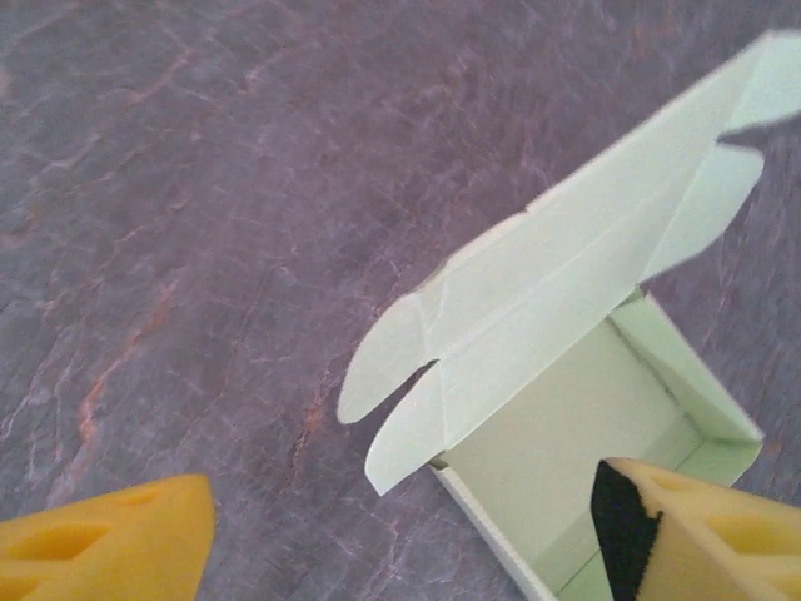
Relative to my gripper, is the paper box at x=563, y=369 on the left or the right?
Right.
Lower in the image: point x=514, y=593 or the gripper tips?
Point x=514, y=593.
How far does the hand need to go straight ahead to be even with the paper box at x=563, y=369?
Approx. 18.0 centimetres.
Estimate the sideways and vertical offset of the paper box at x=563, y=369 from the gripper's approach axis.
9.8 centimetres right, then 9.3 centimetres down.
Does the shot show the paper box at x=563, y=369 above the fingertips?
Yes.
